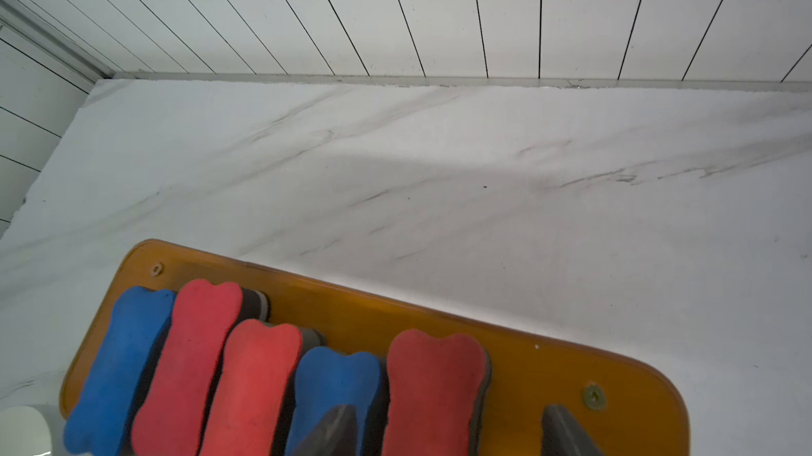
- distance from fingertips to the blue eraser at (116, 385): 17 cm
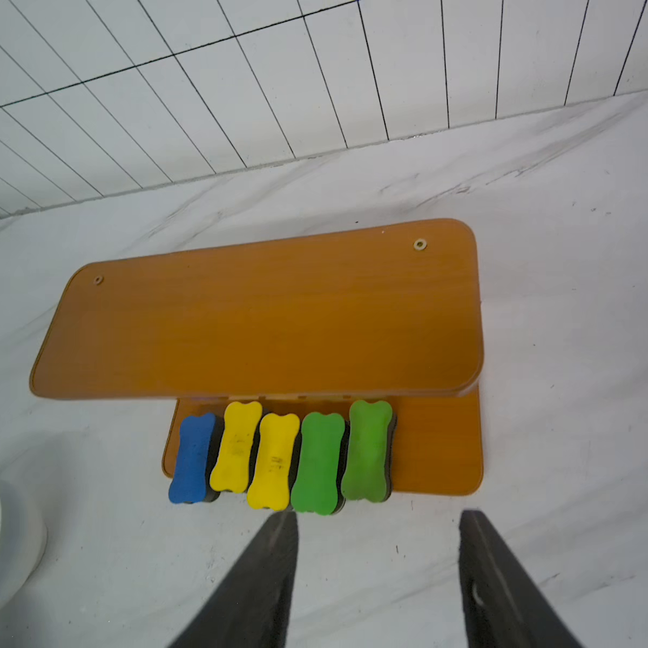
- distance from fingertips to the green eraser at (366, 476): 19 cm
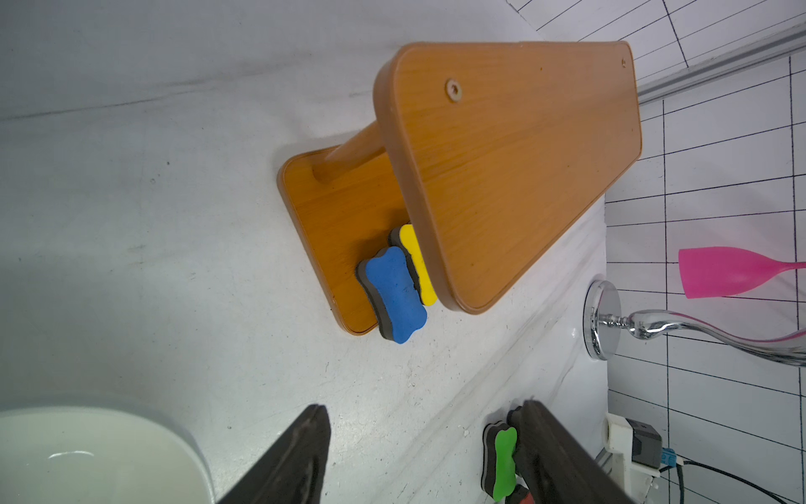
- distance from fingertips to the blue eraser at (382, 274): 13 cm
